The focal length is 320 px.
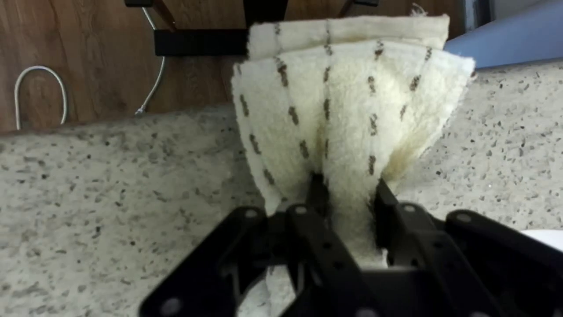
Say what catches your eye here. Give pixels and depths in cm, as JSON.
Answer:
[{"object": "wooden floor", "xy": [106, 66], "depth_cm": 99.3}, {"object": "desk", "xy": [109, 211], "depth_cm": 17.1}]

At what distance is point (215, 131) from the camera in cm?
17.2

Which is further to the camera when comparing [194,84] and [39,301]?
[194,84]

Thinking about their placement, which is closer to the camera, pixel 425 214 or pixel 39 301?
pixel 425 214

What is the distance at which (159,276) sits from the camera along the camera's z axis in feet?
0.58

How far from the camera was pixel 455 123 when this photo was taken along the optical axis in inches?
7.24

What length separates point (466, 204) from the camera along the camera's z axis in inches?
7.44

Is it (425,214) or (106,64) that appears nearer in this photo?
(425,214)

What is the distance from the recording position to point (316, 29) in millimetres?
143

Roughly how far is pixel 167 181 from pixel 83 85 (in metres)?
1.02

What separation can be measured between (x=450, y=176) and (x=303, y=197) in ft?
0.31

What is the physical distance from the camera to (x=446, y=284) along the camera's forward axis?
7.8cm

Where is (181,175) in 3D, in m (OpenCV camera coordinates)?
(-0.055, 0.009, 0.173)

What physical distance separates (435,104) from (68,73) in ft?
3.74

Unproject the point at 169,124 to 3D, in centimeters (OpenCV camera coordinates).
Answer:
(-6.0, -1.8, 17.0)

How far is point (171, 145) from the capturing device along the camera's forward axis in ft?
0.56

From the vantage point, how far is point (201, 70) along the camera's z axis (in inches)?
39.75
